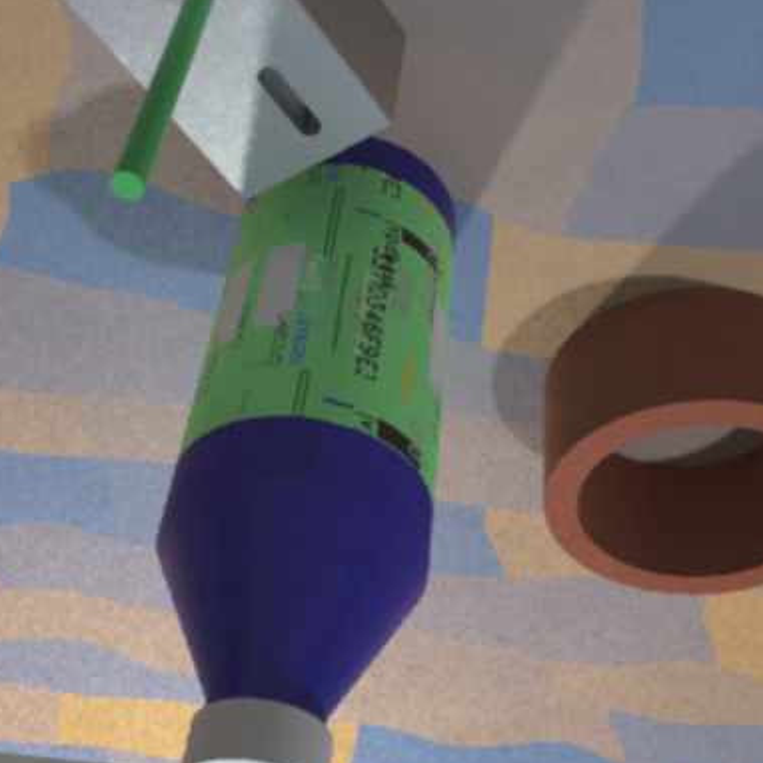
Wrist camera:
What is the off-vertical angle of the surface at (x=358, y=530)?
27 deg
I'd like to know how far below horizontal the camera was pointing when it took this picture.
43 deg
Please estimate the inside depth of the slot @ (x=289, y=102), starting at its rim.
0.4 inches
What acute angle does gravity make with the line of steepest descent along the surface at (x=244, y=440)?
0 deg
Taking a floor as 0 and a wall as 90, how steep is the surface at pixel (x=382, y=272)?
90 deg
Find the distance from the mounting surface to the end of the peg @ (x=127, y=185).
2.7 inches
